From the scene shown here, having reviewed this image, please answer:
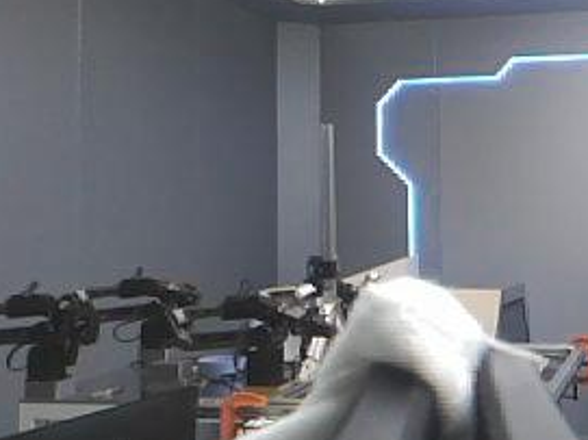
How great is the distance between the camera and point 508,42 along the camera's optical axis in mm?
5004

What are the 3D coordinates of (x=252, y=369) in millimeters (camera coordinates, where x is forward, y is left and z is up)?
(2718, 97, -367)

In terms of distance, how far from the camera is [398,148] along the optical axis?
527.4cm

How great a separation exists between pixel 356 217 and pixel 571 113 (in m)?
1.208

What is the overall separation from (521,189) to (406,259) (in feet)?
2.107

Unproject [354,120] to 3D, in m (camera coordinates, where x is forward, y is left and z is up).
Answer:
(5.375, -0.301, 0.501)

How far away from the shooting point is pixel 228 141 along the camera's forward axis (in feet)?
16.493

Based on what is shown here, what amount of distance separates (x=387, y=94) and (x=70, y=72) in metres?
1.881

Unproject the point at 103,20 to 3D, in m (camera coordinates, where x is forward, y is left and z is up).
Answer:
(4.069, 0.700, 0.742)

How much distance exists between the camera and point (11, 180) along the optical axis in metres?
3.588

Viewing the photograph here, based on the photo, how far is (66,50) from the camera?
12.638 feet

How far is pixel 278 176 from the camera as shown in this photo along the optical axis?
552.9 centimetres

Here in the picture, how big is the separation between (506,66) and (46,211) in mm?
2324

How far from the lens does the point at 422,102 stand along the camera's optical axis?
5206 millimetres

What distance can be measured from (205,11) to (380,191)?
1.251 m

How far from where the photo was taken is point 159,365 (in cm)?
301.8

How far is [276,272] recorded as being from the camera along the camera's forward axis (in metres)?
5.529
